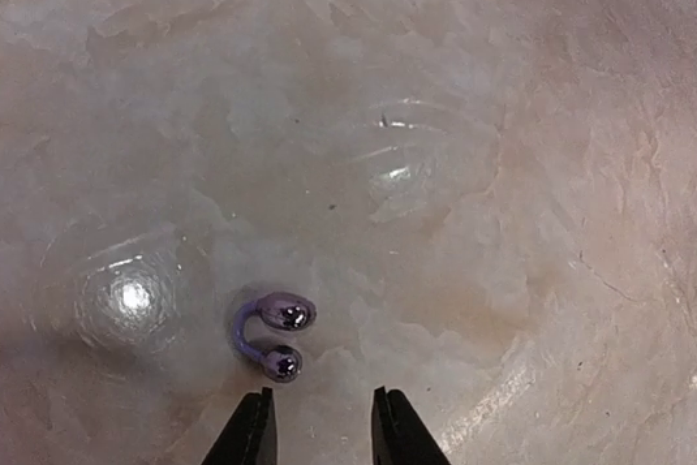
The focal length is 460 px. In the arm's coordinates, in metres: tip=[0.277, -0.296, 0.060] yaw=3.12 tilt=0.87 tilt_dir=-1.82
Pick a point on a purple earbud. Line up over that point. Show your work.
Purple earbud: at (285, 311)
Spot straight below the gripper: (283, 394)
Error right in the image ≈ 0.000 m
Error up in the image ≈ 0.028 m
Image right, in the arm's axes = (cos(yaw), sin(yaw)) = (cos(3.12), sin(3.12)) = (-1.000, 0.022)
Image up, in the arm's axes = (-sin(yaw), cos(yaw)) = (-0.022, -1.000)
Move = error right · image right + error up · image up = 0.000 · (-1.000, 0.022) + 0.028 · (-0.022, -1.000) = (-0.001, -0.028) m
Target = tip + move = (0.277, -0.296) + (-0.001, -0.028) = (0.276, -0.324) m
Length of the move = √((-0.001)² + (-0.028)²) = 0.028 m
Already lined up (within 0.02 m)? 0.028 ≥ 0.02, so no
